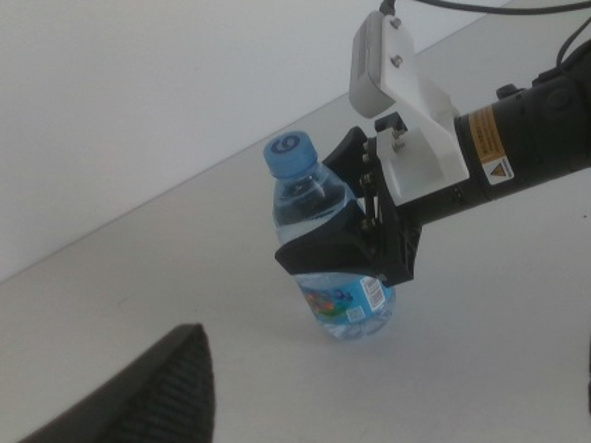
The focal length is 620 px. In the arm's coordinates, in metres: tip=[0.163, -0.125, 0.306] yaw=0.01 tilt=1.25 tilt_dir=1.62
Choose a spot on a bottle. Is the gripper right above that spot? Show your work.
Bottle: pixel (308, 201)
Going straight down, the gripper lands: below the picture
Offset right in the picture ~ -0.072 m
Offset up in the picture ~ 0.234 m
Picture right, in the arm's axes = (cos(yaw), sin(yaw)) = (cos(0.01), sin(0.01)) = (1.000, 0.010)
Picture up, in the arm's axes = (-sin(yaw), cos(yaw)) = (-0.010, 1.000)
Move = offset right * picture right + offset up * picture up = -0.072 * (1.000, 0.010) + 0.234 * (-0.010, 1.000) = (-0.074, 0.233) m
Target = tip + move = (0.163, -0.125) + (-0.074, 0.233) = (0.089, 0.108) m
Distance to move = sqrt((-0.074)**2 + 0.233**2) = 0.244 m
Lined up (within 0.02 m)? 0.244 >= 0.02, so no
